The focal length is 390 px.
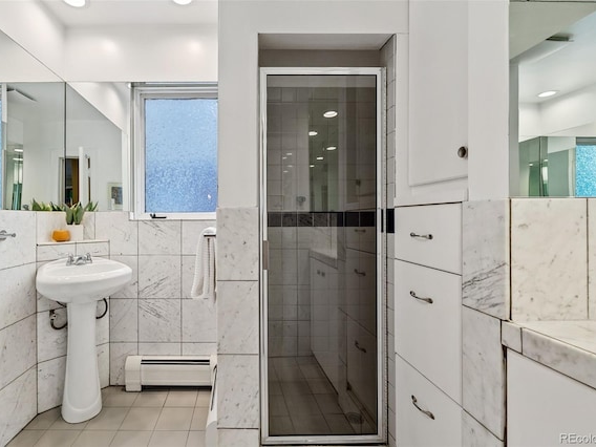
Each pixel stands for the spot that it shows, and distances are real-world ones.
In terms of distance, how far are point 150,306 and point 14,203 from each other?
1.09 metres

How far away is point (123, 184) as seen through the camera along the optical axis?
2885 millimetres

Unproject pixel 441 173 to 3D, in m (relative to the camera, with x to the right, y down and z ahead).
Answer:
(0.53, -0.18, 1.45)

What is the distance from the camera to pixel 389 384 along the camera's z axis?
6.31 ft

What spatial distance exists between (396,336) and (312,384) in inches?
19.6

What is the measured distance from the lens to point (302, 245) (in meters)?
1.96

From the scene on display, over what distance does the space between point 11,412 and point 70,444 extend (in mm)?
377

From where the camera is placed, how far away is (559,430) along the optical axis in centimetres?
85

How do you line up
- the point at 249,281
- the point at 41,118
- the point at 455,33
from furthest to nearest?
1. the point at 41,118
2. the point at 249,281
3. the point at 455,33

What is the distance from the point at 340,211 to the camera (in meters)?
1.98

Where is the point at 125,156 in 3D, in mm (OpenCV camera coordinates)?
(-1298, -500, 2909)

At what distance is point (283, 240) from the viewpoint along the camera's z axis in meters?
1.94

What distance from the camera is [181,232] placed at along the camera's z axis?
2811mm

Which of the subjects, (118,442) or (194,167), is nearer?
(118,442)

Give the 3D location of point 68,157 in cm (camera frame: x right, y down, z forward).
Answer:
(-165, -47, 278)

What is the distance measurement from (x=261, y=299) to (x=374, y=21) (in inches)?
55.1

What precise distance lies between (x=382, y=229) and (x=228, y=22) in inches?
47.2

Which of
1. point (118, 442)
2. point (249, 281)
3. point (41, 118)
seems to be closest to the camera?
point (249, 281)

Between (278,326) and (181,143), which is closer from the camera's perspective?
(278,326)

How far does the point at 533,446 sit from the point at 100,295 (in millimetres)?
2253

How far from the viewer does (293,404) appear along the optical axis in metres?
1.94

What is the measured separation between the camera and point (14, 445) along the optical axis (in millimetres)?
2090

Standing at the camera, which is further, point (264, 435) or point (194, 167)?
point (194, 167)
